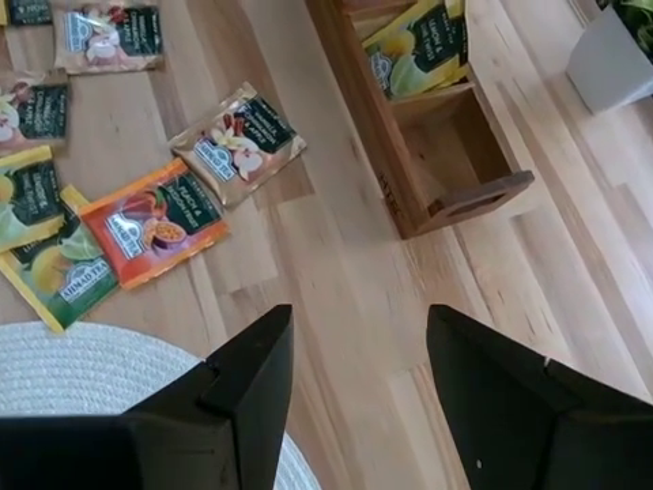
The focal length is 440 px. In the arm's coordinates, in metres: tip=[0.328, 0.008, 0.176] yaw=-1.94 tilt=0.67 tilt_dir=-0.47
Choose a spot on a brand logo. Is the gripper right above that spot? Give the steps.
Brand logo: pixel (125, 230)
Going straight down, the gripper lands at: (320, 360)
Gap right in the picture ≈ -0.129 m
Gap up in the picture ≈ 0.079 m
Picture right, in the arm's axes = (cos(yaw), sin(yaw)) = (cos(-1.94), sin(-1.94)) = (-0.361, -0.933)
Picture up, in the arm's axes = (-sin(yaw), cos(yaw)) = (0.933, -0.361)
Move = gap right * picture right + gap up * picture up = -0.129 * (-0.361, -0.933) + 0.079 * (0.933, -0.361) = (0.120, 0.092) m
Target = tip + move = (0.328, 0.008) + (0.120, 0.092) = (0.448, 0.100) m
Length of the move = sqrt(0.120^2 + 0.092^2) = 0.151 m
Lined up (within 0.02 m)? 0.151 >= 0.02, so no
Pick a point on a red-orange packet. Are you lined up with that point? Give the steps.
Red-orange packet: pixel (153, 223)
Going straight down, the gripper lands at: (320, 360)
Gap right in the picture ≈ -0.112 m
Gap up in the picture ≈ 0.085 m
Picture right, in the arm's axes = (cos(yaw), sin(yaw)) = (cos(-1.94), sin(-1.94)) = (-0.361, -0.933)
Picture up, in the arm's axes = (-sin(yaw), cos(yaw)) = (0.933, -0.361)
Move = gap right * picture right + gap up * picture up = -0.112 * (-0.361, -0.933) + 0.085 * (0.933, -0.361) = (0.120, 0.074) m
Target = tip + move = (0.328, 0.008) + (0.120, 0.074) = (0.448, 0.082) m
Length of the move = sqrt(0.120^2 + 0.074^2) = 0.141 m
Lined up (within 0.02 m)? 0.141 >= 0.02, so no
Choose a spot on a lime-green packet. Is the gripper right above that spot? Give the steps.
Lime-green packet: pixel (56, 270)
Going straight down, the gripper lands at: (320, 360)
Gap right in the picture ≈ -0.168 m
Gap up in the picture ≈ 0.051 m
Picture right, in the arm's axes = (cos(yaw), sin(yaw)) = (cos(-1.94), sin(-1.94)) = (-0.361, -0.933)
Picture up, in the arm's axes = (-sin(yaw), cos(yaw)) = (0.933, -0.361)
Move = gap right * picture right + gap up * picture up = -0.168 * (-0.361, -0.933) + 0.051 * (0.933, -0.361) = (0.108, 0.138) m
Target = tip + move = (0.328, 0.008) + (0.108, 0.138) = (0.436, 0.146) m
Length of the move = sqrt(0.108^2 + 0.138^2) = 0.175 m
Lined up (within 0.02 m)? 0.175 >= 0.02, so no
